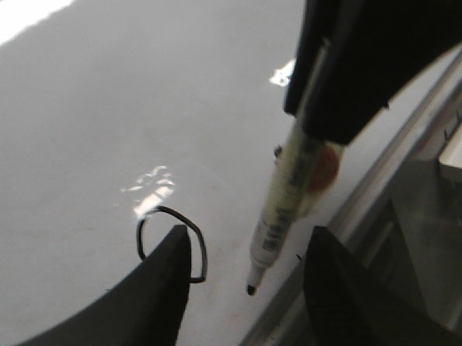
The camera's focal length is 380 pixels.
<question>Tell me whether the marker at pixel (283, 207) is left or right of the end effector.
(A) left
(B) right</question>
<answer>(B) right</answer>
<question>Given the gripper's current pointing direction, how far ahead of the fingertips is the marker at pixel (283, 207)?
(A) 8.1 centimetres
(B) 5.1 centimetres</question>
<answer>(B) 5.1 centimetres</answer>
